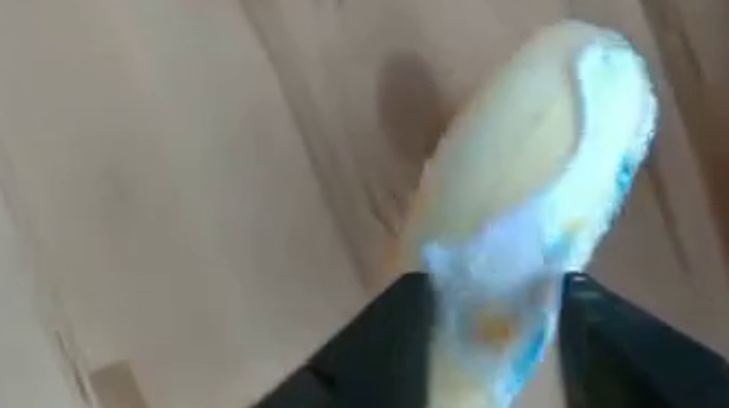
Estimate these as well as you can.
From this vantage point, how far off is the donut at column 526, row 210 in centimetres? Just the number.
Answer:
9.9
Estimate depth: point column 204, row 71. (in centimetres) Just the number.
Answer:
19.4
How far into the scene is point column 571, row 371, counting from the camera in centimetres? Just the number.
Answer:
9.3
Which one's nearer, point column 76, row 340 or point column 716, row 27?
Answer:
point column 716, row 27
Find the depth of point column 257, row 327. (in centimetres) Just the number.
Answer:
19.9
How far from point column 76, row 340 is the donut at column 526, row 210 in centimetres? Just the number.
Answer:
15.3
